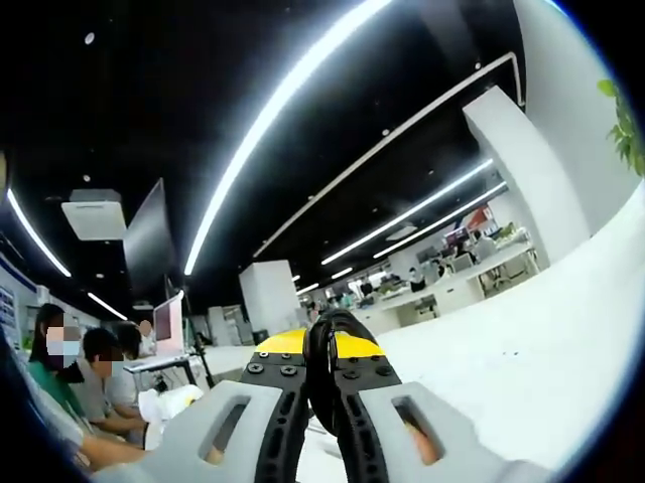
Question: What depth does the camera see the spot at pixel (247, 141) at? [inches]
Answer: ~72.5 inches

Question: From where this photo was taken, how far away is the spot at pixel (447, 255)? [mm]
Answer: ~4210 millimeters

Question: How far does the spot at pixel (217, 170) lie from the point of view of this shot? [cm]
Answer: ~236.8 centimeters

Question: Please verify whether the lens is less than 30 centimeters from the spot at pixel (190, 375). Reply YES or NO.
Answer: NO

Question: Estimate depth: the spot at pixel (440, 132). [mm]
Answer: ~2476 millimeters

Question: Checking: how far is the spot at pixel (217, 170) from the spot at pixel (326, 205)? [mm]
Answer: ~2001 millimeters

